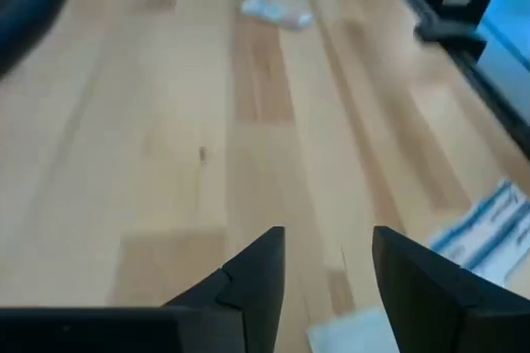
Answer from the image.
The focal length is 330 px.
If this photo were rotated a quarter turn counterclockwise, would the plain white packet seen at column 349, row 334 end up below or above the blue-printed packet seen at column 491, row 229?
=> below
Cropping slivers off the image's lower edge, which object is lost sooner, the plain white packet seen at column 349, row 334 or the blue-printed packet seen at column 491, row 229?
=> the plain white packet
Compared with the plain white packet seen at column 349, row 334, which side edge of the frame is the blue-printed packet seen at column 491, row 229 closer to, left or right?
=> right
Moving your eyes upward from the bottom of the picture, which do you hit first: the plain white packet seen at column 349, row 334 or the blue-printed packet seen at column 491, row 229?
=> the plain white packet
